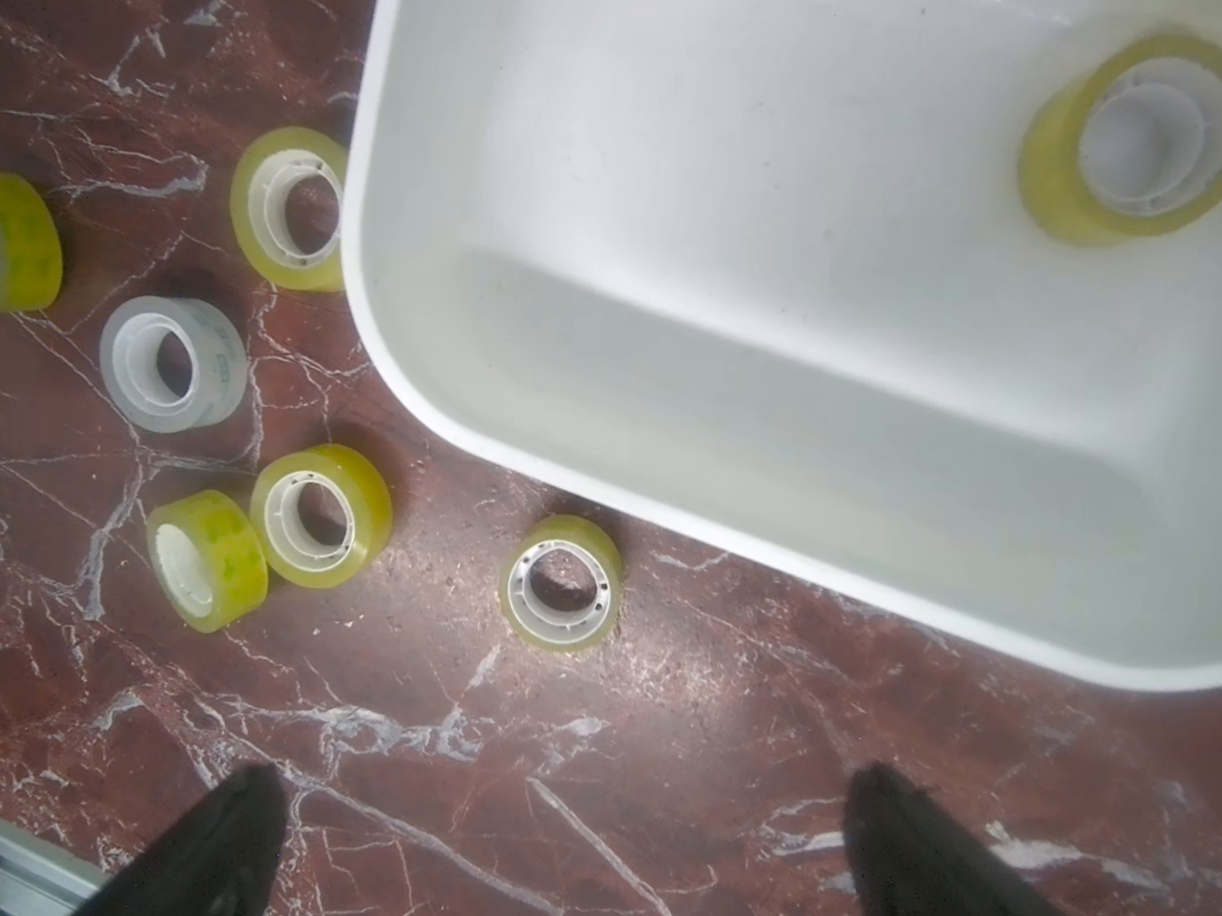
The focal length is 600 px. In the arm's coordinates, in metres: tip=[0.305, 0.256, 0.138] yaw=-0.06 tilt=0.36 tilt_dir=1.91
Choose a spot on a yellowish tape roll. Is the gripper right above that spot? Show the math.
Yellowish tape roll: at (1138, 143)
Going straight down, the gripper lands at: (610, 567)
Error right in the image: about 0.146 m
Error up in the image: about 0.121 m
Image right, in the arm's axes = (cos(yaw), sin(yaw)) = (cos(-0.06), sin(-0.06)) = (0.998, -0.060)
Image up, in the arm's axes = (-sin(yaw), cos(yaw)) = (0.060, 0.998)
Move = error right * image right + error up * image up = 0.146 * (0.998, -0.060) + 0.121 * (0.060, 0.998) = (0.153, 0.112) m
Target = tip + move = (0.305, 0.256) + (0.153, 0.112) = (0.458, 0.368) m
Length of the move = sqrt(0.153^2 + 0.112^2) = 0.190 m
Lined up (within 0.02 m)? 0.190 >= 0.02, so no
